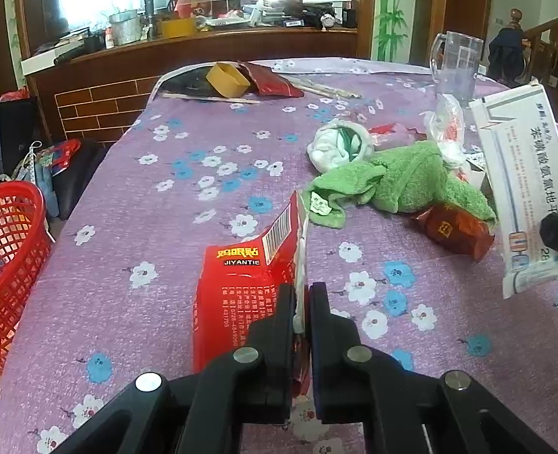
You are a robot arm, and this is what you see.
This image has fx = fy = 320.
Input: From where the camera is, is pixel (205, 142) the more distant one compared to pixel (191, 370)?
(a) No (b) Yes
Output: b
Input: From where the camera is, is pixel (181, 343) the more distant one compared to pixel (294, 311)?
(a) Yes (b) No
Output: a
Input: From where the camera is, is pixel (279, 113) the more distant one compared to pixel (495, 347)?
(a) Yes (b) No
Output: a
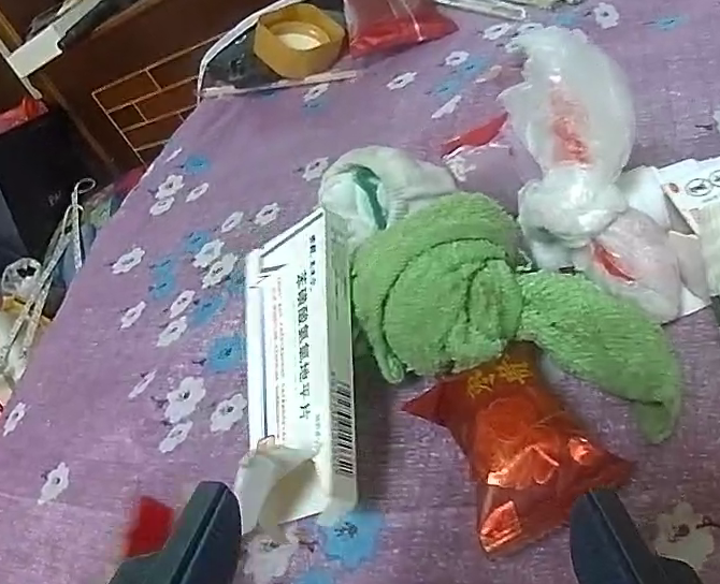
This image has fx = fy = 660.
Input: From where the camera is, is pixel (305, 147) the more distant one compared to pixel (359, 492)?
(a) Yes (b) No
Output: a
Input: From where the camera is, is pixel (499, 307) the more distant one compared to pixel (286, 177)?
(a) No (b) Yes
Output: a
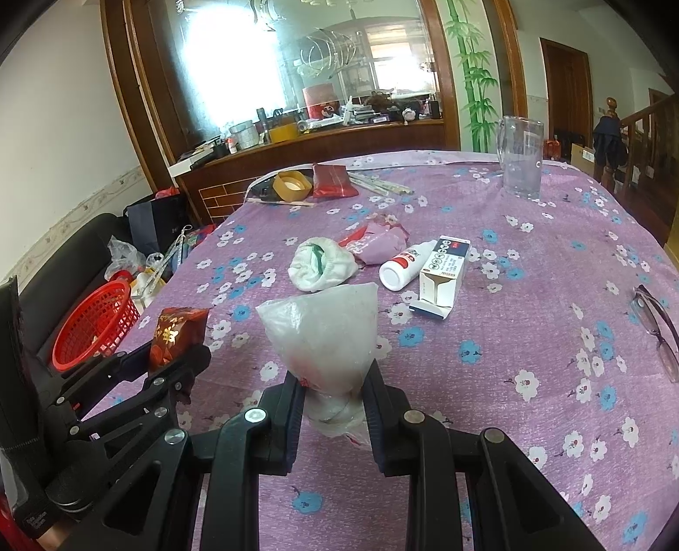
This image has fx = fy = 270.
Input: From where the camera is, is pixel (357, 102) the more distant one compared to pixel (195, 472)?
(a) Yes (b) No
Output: a
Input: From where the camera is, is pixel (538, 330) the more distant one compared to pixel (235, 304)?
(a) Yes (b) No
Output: b
